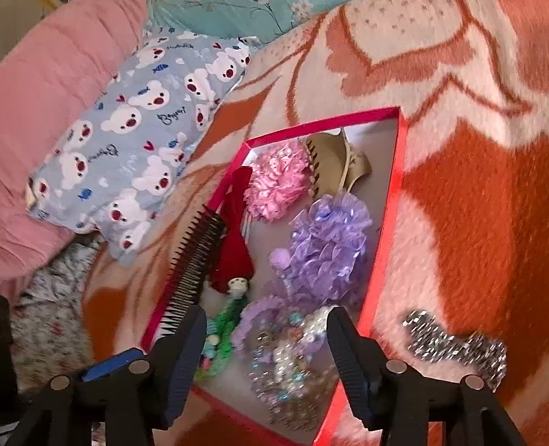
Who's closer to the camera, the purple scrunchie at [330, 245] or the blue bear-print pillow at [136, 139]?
The purple scrunchie
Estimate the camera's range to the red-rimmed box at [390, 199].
7.4 in
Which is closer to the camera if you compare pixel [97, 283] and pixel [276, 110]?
Pixel [276, 110]
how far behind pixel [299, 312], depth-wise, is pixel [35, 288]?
12.3 in
